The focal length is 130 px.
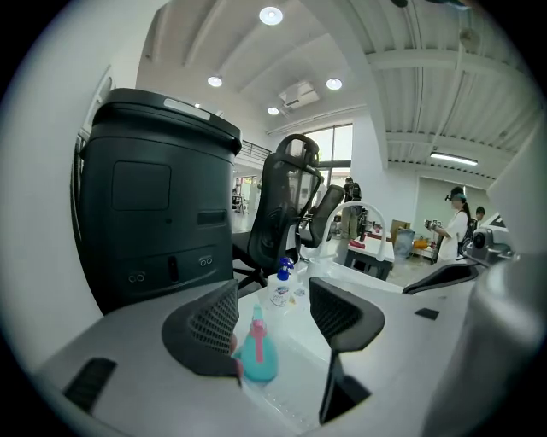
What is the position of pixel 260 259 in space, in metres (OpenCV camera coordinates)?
(-0.080, 0.234, 0.696)

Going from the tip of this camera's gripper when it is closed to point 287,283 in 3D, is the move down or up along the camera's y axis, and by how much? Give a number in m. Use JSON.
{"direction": "down", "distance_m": 0.117}

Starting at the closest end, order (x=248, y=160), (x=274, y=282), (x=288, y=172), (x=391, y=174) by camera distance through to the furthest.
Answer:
1. (x=274, y=282)
2. (x=288, y=172)
3. (x=391, y=174)
4. (x=248, y=160)

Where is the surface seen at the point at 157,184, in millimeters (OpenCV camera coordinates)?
(-306, -88, 265)

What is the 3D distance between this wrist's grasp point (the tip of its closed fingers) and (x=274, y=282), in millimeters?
229

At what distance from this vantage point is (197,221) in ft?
1.24

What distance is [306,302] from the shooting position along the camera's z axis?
1.254 feet

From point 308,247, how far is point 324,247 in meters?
0.75

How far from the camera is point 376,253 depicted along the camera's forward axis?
34.26 inches

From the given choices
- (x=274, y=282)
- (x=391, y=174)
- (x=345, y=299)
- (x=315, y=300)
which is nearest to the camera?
(x=345, y=299)

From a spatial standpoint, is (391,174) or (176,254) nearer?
(176,254)

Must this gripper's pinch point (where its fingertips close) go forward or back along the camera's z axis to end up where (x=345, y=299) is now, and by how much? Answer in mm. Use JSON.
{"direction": "back", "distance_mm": 59}

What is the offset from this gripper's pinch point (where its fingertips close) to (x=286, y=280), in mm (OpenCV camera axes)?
(23, 108, 203)

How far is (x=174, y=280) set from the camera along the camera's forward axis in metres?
0.33

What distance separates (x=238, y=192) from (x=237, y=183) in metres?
0.48

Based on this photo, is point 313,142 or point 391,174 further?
point 391,174

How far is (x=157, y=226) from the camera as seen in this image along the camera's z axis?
0.924 ft

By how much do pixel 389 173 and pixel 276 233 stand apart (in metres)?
4.82

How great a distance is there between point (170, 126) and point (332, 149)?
595.6cm

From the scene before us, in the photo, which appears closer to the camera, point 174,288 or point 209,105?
point 174,288

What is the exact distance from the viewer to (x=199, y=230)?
39.0 centimetres

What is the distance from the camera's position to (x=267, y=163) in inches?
21.83

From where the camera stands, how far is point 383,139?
1987 mm

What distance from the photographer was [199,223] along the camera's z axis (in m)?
0.39

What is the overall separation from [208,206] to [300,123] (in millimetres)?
6438

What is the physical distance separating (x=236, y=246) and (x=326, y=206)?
862mm

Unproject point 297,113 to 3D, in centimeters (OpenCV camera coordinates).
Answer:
(106.5, -478.1, 491.6)
